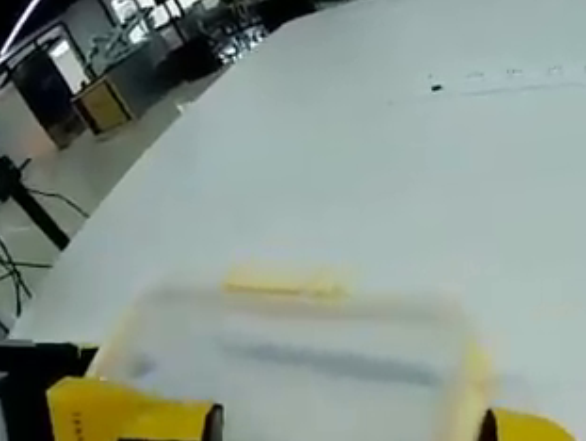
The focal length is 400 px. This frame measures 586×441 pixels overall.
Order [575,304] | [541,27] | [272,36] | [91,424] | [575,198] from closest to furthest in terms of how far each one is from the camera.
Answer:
1. [91,424]
2. [575,304]
3. [575,198]
4. [541,27]
5. [272,36]

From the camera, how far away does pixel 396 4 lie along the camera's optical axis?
72.3 cm

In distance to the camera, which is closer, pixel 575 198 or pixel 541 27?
pixel 575 198

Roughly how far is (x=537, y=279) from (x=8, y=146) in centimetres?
697.4

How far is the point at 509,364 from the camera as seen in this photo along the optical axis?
15.9 cm

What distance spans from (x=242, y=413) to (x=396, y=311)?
0.092 m

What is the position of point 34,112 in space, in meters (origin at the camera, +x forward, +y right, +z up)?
(5.240, -4.207, 1.696)

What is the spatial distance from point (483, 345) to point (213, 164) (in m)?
0.377

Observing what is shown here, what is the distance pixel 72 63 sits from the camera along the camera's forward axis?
5.381 metres

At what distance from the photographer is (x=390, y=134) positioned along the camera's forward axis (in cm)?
34.8

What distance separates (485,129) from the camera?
29.4cm

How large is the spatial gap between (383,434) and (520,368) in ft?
0.242

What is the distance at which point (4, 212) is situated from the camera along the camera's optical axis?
170.75 inches

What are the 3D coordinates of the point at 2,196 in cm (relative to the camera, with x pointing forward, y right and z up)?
(64.9, -59.5, 4.6)

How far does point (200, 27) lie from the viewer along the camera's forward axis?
15.693ft

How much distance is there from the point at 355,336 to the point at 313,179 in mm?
191

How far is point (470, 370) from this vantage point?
15.2 cm

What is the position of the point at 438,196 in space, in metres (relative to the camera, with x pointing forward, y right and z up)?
(0.263, 0.101, 0.016)

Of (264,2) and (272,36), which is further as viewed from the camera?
(264,2)

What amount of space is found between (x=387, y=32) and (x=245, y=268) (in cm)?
48.5

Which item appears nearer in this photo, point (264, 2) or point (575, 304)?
point (575, 304)

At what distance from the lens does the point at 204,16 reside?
4.768 meters

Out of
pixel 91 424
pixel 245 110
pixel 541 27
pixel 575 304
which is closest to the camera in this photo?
pixel 91 424
